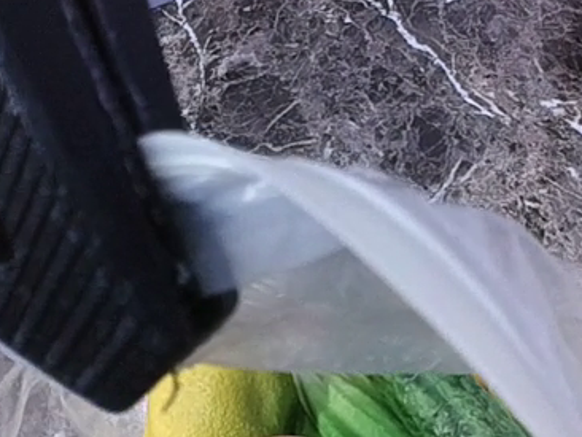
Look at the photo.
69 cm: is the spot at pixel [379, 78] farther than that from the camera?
No
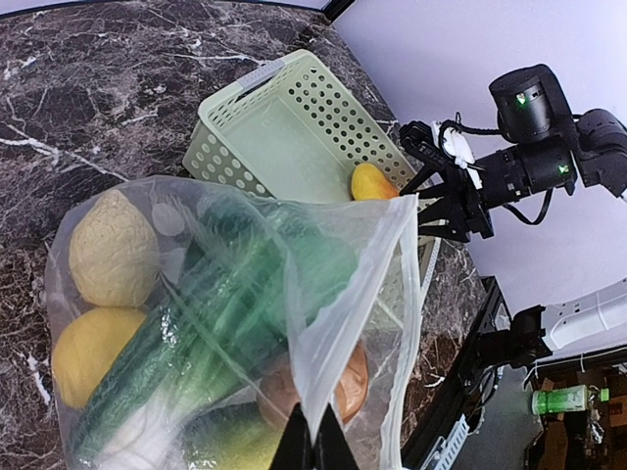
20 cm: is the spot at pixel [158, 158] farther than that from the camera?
Yes
